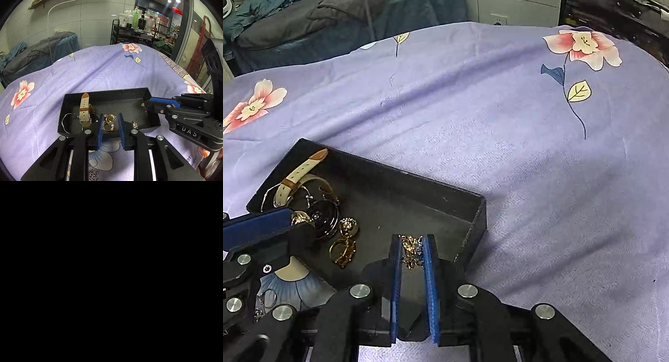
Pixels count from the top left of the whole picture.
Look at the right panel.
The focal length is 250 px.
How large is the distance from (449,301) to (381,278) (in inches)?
1.04

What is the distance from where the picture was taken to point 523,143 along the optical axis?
0.227 metres

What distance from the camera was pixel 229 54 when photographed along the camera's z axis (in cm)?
114.1

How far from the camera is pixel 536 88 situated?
0.890 ft

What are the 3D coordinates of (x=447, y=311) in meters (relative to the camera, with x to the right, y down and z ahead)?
(0.002, 0.043, 0.076)

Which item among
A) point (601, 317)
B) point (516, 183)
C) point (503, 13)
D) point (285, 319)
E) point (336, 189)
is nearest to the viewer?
point (285, 319)

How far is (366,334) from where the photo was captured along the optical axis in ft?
0.206

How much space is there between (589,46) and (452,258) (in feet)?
1.224

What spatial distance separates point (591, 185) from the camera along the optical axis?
0.187 metres

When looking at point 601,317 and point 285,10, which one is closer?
point 601,317

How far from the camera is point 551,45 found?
1.000 feet

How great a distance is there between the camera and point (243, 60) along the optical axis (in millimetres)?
1179

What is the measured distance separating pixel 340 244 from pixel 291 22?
115.0 centimetres

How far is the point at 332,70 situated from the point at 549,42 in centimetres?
34.5

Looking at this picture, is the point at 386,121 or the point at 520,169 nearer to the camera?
the point at 520,169

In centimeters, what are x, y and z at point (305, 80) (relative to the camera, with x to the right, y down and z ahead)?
(-24.3, -18.0, 37.2)

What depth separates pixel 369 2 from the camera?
64.2 centimetres

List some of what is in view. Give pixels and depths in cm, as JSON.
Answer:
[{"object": "small gold trinket", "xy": [412, 250], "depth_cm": 12.1}]
